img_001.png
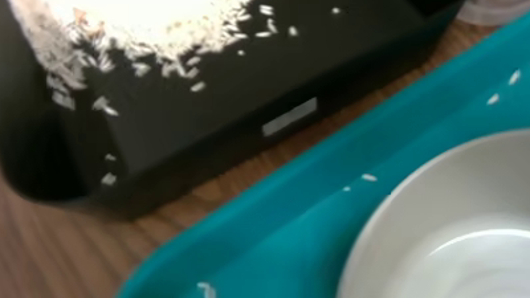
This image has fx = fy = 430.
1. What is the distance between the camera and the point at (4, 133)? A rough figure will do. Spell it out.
Sixteen centimetres.
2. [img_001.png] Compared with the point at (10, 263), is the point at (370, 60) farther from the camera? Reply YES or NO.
NO.
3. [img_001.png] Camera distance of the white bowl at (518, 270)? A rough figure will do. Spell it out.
Fourteen centimetres.
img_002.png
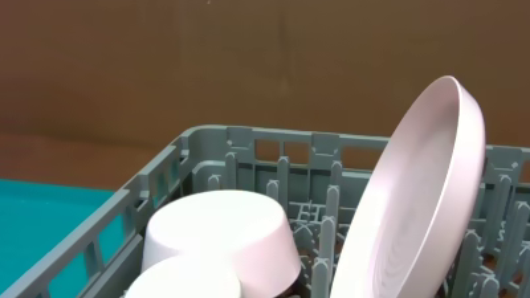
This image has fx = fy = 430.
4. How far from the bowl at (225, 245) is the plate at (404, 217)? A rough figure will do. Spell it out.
Thirteen centimetres.
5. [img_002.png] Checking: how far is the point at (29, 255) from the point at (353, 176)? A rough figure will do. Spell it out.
Thirty-three centimetres.
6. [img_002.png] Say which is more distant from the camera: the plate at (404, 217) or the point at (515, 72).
The point at (515, 72).
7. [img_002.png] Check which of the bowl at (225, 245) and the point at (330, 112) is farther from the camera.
The point at (330, 112).
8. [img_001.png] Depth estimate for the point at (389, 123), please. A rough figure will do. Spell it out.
Sixteen centimetres.
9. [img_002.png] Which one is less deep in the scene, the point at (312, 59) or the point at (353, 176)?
The point at (353, 176).
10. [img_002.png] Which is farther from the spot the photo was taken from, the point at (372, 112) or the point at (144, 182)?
The point at (372, 112).
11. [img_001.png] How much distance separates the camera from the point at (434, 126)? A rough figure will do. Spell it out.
Seventeen centimetres.
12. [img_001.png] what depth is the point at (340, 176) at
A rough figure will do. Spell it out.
Sixteen centimetres.
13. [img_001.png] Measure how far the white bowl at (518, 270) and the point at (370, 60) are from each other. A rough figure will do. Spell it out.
Nine centimetres.
